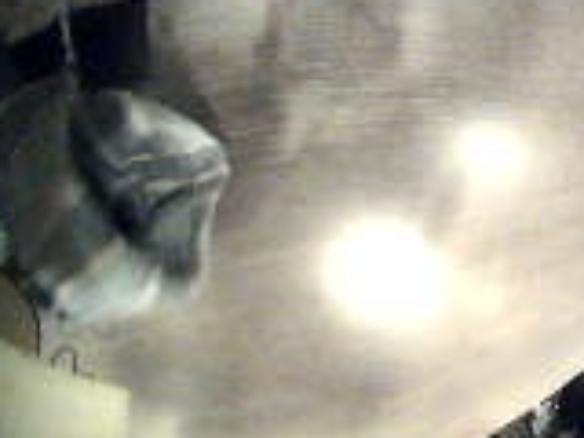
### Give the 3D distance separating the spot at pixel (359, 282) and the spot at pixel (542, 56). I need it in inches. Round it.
6 in

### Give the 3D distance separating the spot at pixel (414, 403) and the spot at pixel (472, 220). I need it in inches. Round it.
6 in

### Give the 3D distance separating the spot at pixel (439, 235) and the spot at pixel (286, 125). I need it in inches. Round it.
3 in

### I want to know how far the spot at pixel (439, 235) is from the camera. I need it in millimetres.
116 mm

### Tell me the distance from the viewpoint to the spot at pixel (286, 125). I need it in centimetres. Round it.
10 cm

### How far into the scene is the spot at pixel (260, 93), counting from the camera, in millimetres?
101 mm

